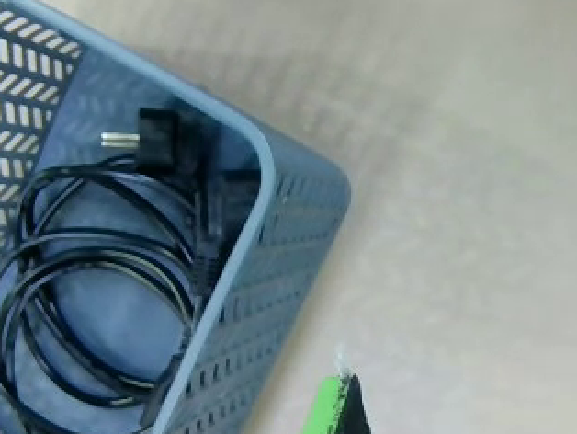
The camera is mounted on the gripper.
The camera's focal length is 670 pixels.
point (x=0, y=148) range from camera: 0.390 metres
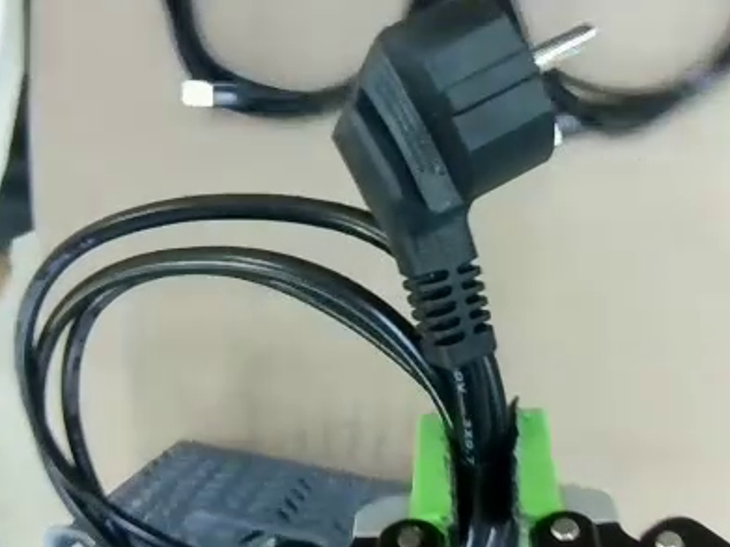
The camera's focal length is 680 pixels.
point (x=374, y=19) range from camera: 0.336 metres
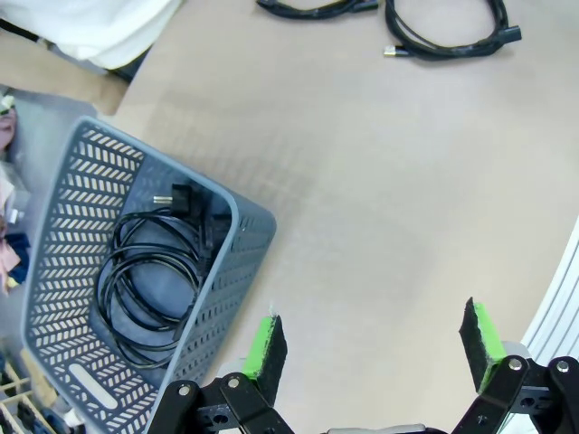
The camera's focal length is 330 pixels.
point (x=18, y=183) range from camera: 1.747 metres
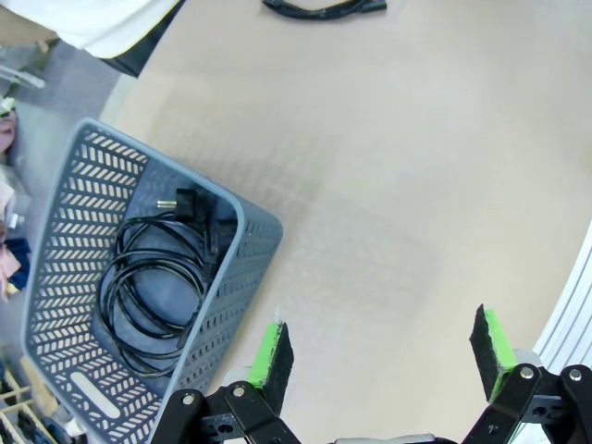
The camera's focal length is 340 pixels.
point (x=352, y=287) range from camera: 0.332 metres
